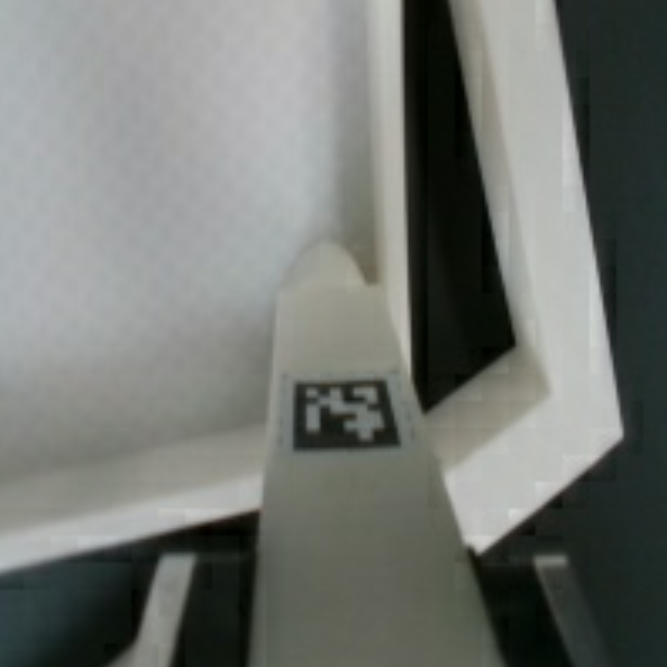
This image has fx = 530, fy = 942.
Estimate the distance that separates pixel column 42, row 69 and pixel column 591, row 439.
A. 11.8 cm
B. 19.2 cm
B

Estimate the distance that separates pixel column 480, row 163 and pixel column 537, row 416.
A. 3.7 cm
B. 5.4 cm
B

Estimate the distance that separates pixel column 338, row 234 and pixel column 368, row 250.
1.1 cm

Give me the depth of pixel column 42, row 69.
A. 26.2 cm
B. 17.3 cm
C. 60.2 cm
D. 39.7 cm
B

